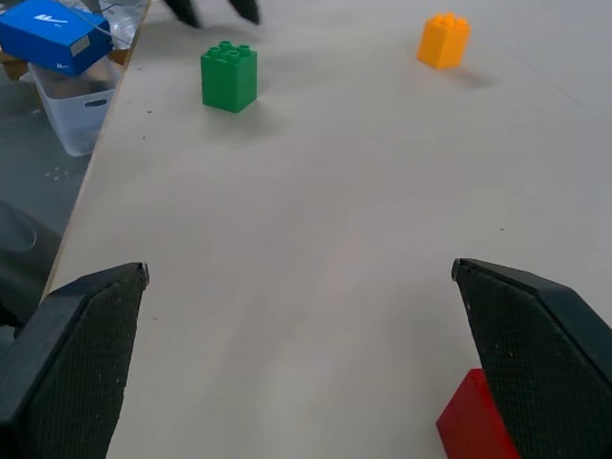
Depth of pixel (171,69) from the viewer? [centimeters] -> Roughly 39.5cm
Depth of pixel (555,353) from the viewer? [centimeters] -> Roughly 6.9cm
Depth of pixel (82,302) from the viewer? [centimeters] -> Roughly 7.0cm
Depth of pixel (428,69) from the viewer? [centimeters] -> Roughly 43.7cm
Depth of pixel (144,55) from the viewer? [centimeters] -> Roughly 41.3cm
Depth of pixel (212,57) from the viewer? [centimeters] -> Roughly 32.1cm
